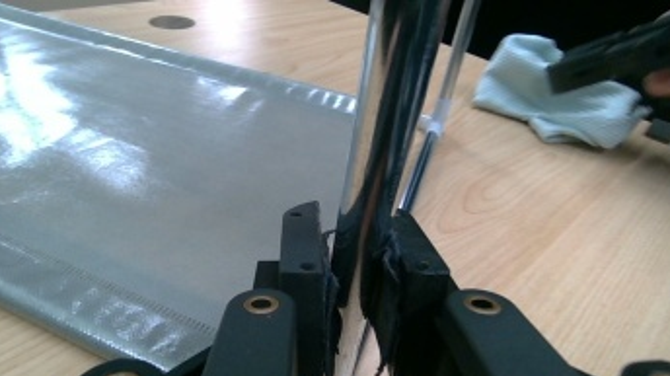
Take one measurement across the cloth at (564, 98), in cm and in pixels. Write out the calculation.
True size ≈ 12.2 cm
Edges: (489, 60), (629, 132)
Apparent size = √((629 − 489)² + (132 − 60)²) = 157 px
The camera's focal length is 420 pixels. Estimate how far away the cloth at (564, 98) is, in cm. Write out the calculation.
Distance from the camera = focal length × true size / apparent size = 420 × 12.2 / 157 = 32.6 cm
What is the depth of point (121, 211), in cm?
22.5
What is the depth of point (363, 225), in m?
0.08
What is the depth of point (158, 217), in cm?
22.4
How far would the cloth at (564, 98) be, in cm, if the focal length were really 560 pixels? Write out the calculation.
Distance from the camera = focal length × true size / apparent size = 560 × 12.2 / 157 = 43.5 cm
